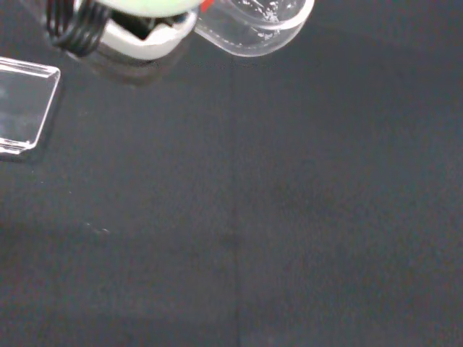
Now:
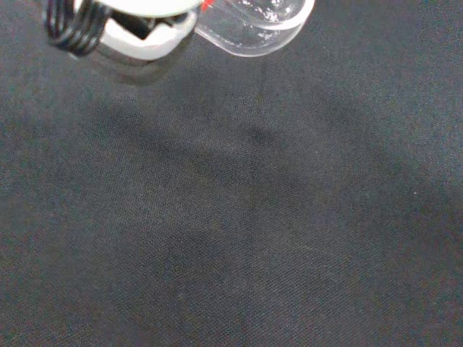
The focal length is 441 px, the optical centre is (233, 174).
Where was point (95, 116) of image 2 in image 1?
[163, 170]
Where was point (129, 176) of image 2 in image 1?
[181, 195]
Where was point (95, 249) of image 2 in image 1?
[173, 225]
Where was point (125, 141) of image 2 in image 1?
[177, 181]
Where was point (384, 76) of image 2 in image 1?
[294, 145]
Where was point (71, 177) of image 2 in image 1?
[158, 197]
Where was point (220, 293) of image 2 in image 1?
[227, 241]
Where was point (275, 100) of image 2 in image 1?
[242, 159]
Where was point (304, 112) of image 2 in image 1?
[256, 164]
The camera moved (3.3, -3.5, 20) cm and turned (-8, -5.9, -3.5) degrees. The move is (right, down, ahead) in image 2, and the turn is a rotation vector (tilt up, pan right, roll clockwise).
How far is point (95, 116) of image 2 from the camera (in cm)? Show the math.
Match in image 1: (163, 170)
Lens distortion: small
With the camera's turn undone = (163, 170) rotated by (8, 5.9, 3.5) degrees = (211, 105)
Disparity in x = 211 - 95 = 116 px
Pixels from centre = 211 - 233 = -22 px
Depth = (focal length × move right - pixels from centre × move ahead) / disparity = (441 × 3.3 - (-22) × 20) / 116 = (1455.3 - (-440)) / 116 = 1895.3 / 116 = 16.3 cm
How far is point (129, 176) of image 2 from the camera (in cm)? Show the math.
Match in image 1: (181, 195)
Lens distortion: small
With the camera's turn undone = (181, 195) rotated by (8, 5.9, 3.5) degrees = (227, 132)
Disparity in x = 227 - 129 = 98 px
Pixels from centre = 227 - 233 = -6 px
Depth = (focal length × move right - pixels from centre × move ahead) / disparity = (441 × 3.3 - (-6) × 20) / 98 = (1455.3 - (-120)) / 98 = 1575.3 / 98 = 16.1 cm
